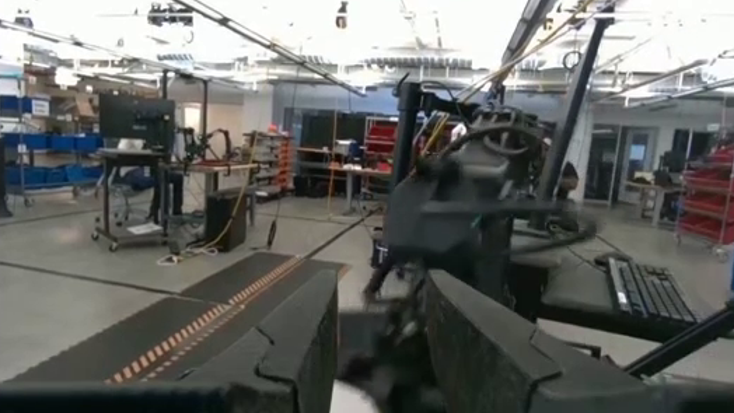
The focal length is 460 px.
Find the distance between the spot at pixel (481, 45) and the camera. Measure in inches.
The depth is 228.5 inches.
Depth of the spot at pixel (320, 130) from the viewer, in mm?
The camera is 6078 millimeters from the spot at pixel (320, 130).
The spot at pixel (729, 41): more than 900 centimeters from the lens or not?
No
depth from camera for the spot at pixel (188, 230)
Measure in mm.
About 4441 millimeters from the camera.
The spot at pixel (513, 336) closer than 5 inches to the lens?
Yes
